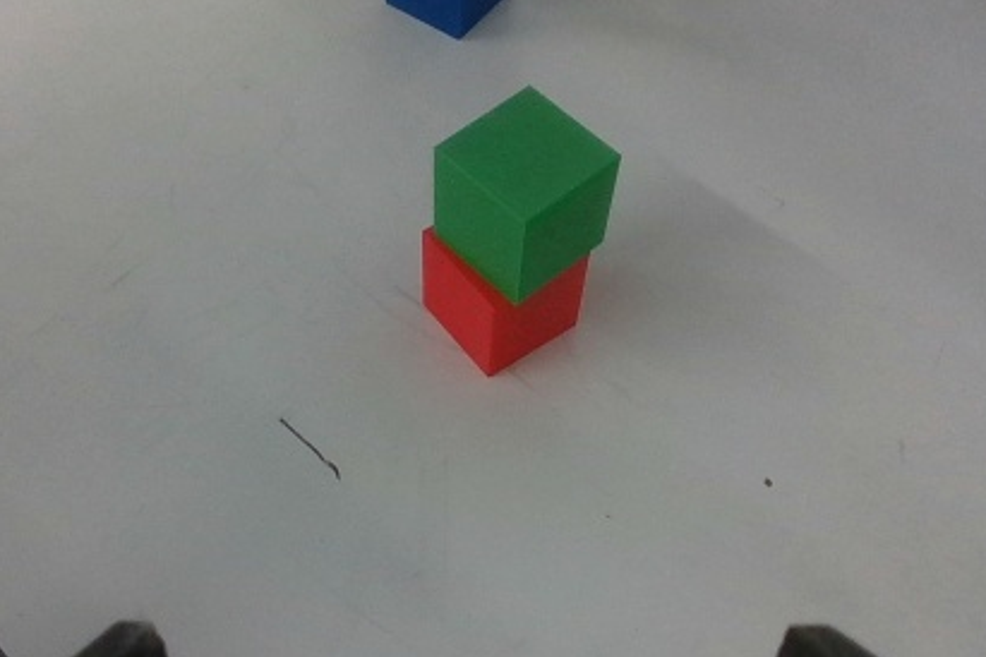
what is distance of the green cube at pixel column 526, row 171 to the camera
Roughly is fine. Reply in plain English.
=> Looks like 401 millimetres.
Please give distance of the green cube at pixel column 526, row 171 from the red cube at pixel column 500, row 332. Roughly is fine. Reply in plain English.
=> It comes to 75 millimetres.
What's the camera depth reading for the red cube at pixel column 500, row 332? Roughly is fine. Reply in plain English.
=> About 451 millimetres.
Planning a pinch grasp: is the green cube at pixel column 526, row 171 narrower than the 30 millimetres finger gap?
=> Nope
